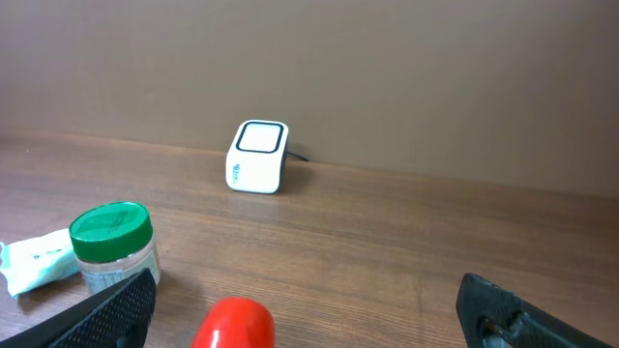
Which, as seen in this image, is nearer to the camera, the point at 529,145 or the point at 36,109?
the point at 529,145

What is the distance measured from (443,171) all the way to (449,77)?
178mm

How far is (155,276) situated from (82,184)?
30.8cm

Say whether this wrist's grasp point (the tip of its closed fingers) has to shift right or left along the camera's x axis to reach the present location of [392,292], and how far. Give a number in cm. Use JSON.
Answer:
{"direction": "right", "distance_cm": 9.3}

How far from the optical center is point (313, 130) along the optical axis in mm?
624

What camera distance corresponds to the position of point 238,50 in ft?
1.914

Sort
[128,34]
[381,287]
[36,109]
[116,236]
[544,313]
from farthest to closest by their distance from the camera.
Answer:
[36,109] > [128,34] > [381,287] > [116,236] > [544,313]

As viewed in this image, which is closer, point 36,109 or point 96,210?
point 96,210

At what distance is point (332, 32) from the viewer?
54.2cm

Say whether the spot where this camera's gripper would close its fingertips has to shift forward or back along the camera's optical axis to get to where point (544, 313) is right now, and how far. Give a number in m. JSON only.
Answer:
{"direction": "back", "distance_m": 0.026}

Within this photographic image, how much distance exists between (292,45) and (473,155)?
39.2cm

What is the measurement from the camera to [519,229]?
1.512ft

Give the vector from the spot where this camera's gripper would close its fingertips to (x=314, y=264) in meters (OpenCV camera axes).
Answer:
(0.010, 0.074, 0.277)

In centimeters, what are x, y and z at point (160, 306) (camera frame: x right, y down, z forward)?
(-14.3, 13.1, 30.4)

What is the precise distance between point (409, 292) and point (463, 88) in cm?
38.0

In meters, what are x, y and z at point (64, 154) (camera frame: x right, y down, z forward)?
(-0.485, -0.037, 0.622)

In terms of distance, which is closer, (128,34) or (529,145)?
(529,145)

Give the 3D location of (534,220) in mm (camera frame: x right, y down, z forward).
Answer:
(356, 75, 486)

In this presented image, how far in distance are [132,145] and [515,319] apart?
75.1 cm

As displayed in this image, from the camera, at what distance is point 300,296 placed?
32.6 centimetres

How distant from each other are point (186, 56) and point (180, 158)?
0.199m

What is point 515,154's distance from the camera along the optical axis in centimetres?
57.4

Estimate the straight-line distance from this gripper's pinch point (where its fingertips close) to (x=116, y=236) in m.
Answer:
0.239

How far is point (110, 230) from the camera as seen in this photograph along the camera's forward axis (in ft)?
0.907

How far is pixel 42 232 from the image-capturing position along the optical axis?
40.0 cm

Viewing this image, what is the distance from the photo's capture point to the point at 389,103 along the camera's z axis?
0.576 meters

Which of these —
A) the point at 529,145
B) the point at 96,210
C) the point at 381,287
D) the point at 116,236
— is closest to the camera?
the point at 116,236
